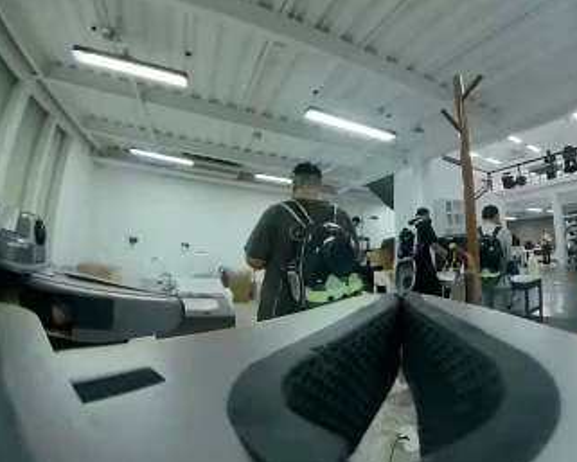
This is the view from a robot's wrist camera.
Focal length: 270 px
the stand at (466,177) or the point at (489,79) in front: stand at (466,177)
the point at (173,184) or the point at (489,24) in front: point at (489,24)
the point at (164,259) or the point at (315,90) in front: point at (315,90)
distance from camera to the point at (381,33) (m): 1.85
Euclidean the stand at (466,177)–the point at (173,184) (m): 6.06
the point at (509,15) distance from viewpoint (m): 1.19
